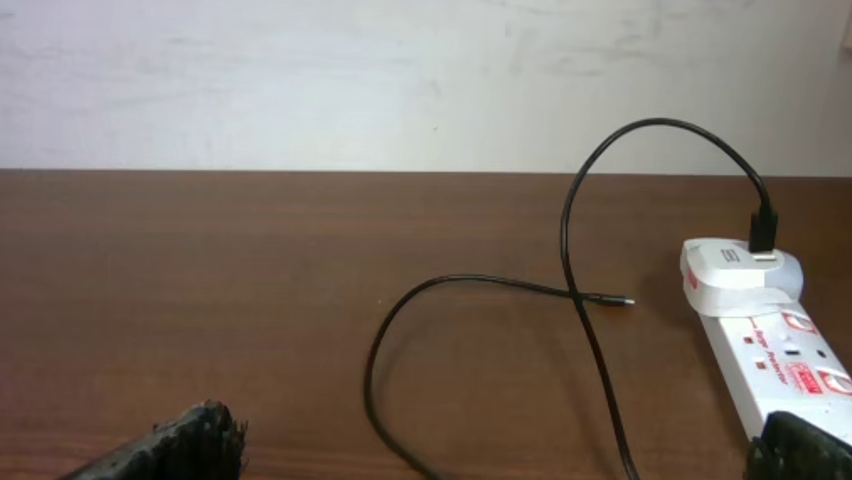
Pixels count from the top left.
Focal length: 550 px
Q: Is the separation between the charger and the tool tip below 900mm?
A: yep
